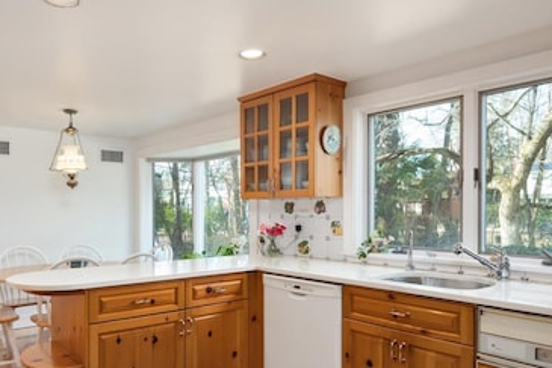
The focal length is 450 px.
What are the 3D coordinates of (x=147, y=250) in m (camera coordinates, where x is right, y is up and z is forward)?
(-1.60, -0.83, 5.41)

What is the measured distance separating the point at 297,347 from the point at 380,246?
93 cm

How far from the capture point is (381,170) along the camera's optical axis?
3.39m

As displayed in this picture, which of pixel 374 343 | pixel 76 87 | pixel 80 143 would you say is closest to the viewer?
pixel 374 343

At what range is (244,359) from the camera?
293 centimetres

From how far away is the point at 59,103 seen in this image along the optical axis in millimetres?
3637

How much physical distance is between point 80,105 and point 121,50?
56.3 inches

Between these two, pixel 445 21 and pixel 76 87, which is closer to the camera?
pixel 445 21

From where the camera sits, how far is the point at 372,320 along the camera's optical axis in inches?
93.8

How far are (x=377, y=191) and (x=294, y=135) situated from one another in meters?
0.72

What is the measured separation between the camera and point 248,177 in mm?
3662

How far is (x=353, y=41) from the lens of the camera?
103 inches

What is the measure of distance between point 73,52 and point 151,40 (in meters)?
0.51

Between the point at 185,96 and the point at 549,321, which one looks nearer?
the point at 549,321

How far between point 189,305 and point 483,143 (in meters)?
1.97

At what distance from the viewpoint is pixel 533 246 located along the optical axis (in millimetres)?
2688

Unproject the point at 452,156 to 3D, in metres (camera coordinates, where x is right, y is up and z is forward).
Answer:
(1.07, 0.16, 3.02)

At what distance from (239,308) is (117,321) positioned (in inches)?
35.0

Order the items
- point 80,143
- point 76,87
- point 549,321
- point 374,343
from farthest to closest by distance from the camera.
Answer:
point 80,143
point 76,87
point 374,343
point 549,321

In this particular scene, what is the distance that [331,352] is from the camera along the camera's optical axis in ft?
8.29

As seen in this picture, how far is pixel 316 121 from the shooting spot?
318 cm

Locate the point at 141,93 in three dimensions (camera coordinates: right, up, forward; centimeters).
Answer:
(-105, 70, 345)

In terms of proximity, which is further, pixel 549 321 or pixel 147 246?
pixel 147 246
